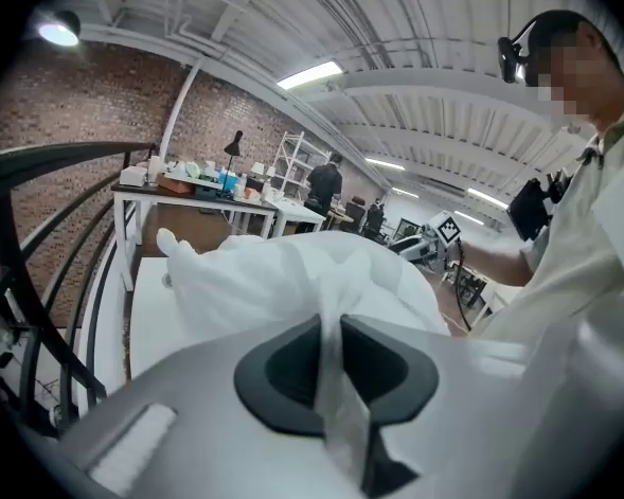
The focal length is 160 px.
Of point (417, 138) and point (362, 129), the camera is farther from point (362, 129).
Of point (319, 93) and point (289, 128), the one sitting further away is point (289, 128).
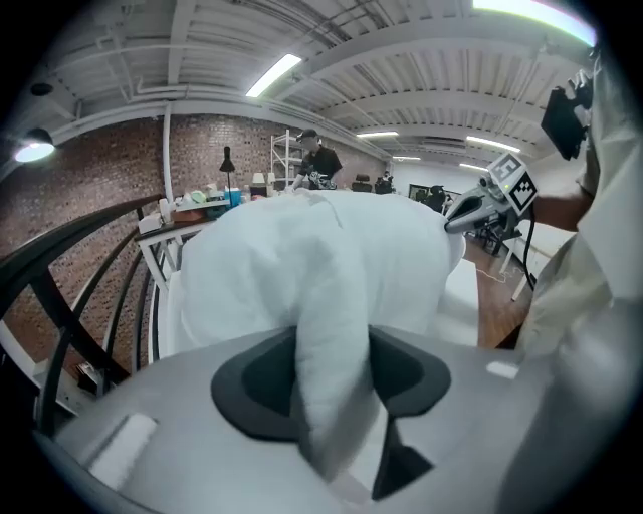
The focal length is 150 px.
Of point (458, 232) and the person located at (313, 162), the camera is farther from the person located at (313, 162).
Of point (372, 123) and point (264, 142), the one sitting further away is point (372, 123).
